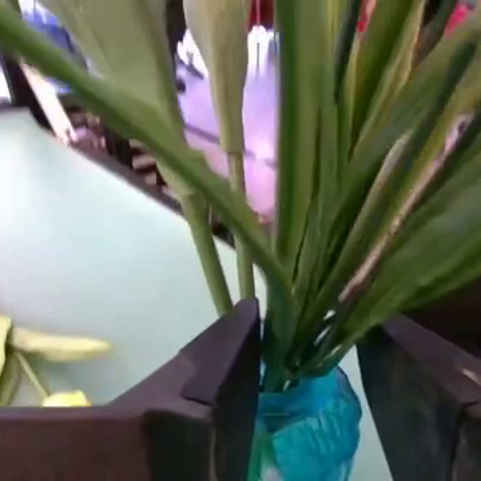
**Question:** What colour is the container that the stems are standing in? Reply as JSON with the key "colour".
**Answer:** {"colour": "teal"}

**Question:** how should u move the fingers to reach the teal vase at pixel column 306, row 426 (side, height, depth)
[cm] Just the number. Positive means right and up and forward.
**Answer:** [+0.0, -2.3, -1.2]

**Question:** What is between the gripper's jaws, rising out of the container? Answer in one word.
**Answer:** Stems

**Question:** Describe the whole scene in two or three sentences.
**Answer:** Dark gripper jaws are on either side of a bunch of green stems and leaves, which stand in a shiny container on a pale tabletop. Some loose plant pieces with pale yellow parts lie on the table to the left. The background beyond the table is blurry and cluttered, with a purplish surface visible behind the stems.

